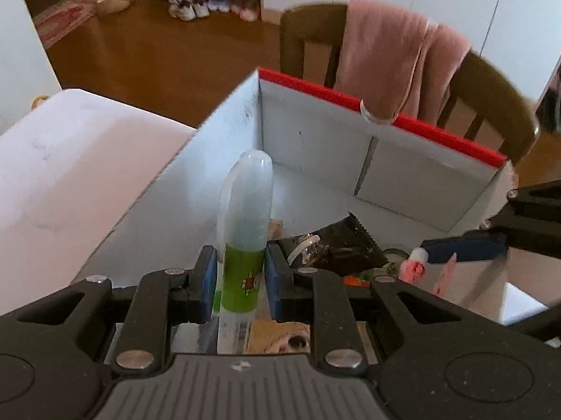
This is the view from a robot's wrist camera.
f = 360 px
Please tell me the depth of the green label seen at x=242, y=265 as seen from the camera.
13 cm.
Checking: how far is the pink cloth seen at x=398, y=63 from my camera right now?
46 cm.
Work out how far the dark packet is from the camera's viewpoint.
23 cm.
